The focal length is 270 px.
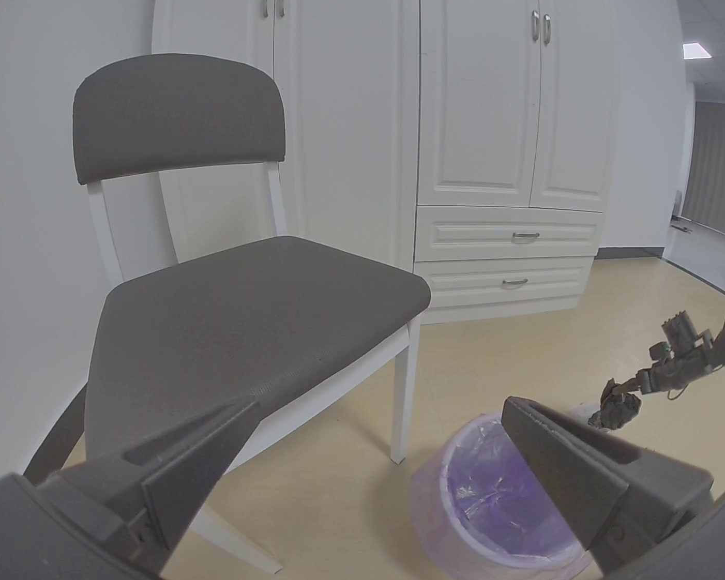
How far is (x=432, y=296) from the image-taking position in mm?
926

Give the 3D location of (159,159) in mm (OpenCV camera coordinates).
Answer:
(-334, -203, 344)

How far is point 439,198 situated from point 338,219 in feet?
1.009

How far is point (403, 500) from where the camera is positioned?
1.484ft

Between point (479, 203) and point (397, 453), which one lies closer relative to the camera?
point (397, 453)

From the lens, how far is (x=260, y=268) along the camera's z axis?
1.257 feet

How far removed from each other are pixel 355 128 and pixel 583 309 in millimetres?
1207

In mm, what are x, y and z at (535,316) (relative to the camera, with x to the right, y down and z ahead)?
(711, 120, 979)

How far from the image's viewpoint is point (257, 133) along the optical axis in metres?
0.447

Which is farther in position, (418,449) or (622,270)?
(622,270)

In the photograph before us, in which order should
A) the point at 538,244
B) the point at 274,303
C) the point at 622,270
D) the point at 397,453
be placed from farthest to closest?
the point at 622,270
the point at 538,244
the point at 397,453
the point at 274,303

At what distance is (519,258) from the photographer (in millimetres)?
859

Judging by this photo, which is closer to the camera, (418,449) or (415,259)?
(418,449)

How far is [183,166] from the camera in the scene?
1.272 ft

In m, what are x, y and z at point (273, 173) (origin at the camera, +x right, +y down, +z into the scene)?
(-0.189, -0.240, 0.516)

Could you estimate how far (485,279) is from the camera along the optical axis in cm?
89.6

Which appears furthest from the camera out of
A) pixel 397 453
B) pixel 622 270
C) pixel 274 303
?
pixel 622 270

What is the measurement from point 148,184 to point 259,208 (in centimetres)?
57.4

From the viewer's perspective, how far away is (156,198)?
899mm

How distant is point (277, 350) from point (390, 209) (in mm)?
632

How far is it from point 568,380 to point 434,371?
16.79 inches

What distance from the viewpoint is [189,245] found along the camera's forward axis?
2.536 ft

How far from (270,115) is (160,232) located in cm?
83.4
